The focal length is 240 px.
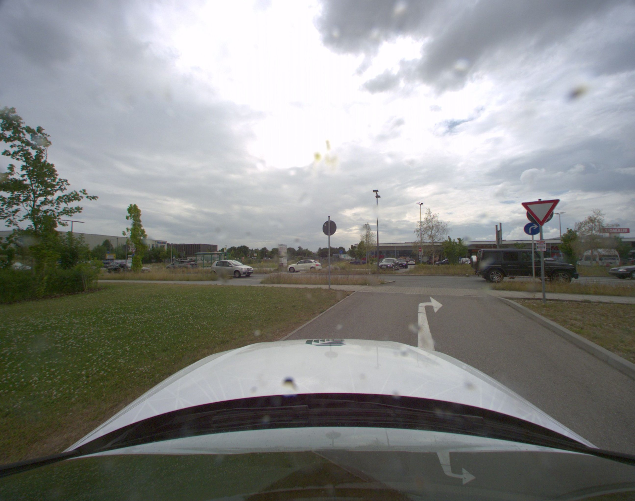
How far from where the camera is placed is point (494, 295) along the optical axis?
8.11 meters

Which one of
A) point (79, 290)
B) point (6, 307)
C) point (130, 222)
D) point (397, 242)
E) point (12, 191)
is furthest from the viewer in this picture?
point (397, 242)

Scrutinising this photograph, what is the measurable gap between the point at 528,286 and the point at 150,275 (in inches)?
904

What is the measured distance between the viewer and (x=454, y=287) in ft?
37.2

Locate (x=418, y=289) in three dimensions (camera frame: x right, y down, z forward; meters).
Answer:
(4.17, 1.71, 10.25)

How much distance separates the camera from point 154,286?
1114cm

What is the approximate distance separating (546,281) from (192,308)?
14.4 m

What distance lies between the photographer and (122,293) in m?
8.93

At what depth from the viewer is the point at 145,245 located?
19680 mm

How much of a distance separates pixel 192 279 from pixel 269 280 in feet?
18.5

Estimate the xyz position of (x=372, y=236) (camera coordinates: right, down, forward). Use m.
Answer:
(7.61, -1.90, 35.71)

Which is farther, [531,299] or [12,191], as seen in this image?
[12,191]

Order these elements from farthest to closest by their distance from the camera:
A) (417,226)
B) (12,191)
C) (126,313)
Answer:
(417,226), (12,191), (126,313)

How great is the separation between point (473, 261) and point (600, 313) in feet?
30.1

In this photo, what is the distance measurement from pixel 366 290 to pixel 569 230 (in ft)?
117

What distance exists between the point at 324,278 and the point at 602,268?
29955mm

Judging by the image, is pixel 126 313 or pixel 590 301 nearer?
pixel 126 313

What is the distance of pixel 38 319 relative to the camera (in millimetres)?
5189

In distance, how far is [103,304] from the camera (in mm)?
6699

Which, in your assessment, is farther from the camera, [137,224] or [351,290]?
[137,224]

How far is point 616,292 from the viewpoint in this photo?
8.60 metres

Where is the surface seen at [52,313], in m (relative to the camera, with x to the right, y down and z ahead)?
(-6.54, 1.55, 5.76)

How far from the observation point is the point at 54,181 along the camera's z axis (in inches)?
374
